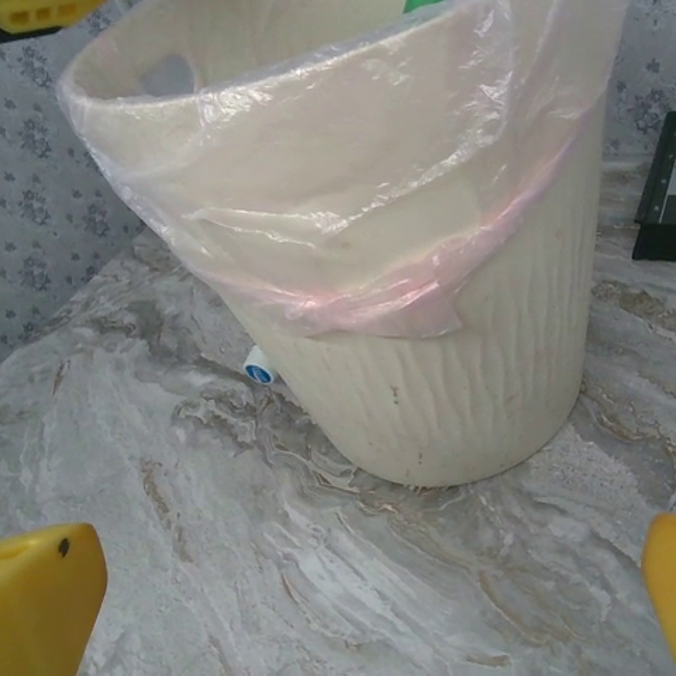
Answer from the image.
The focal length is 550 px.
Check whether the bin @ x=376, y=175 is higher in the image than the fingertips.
yes
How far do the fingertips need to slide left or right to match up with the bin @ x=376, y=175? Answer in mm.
2 mm right
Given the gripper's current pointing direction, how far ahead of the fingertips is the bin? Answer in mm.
117 mm
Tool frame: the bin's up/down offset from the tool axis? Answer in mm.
43 mm up
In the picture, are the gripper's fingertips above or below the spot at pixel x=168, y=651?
above
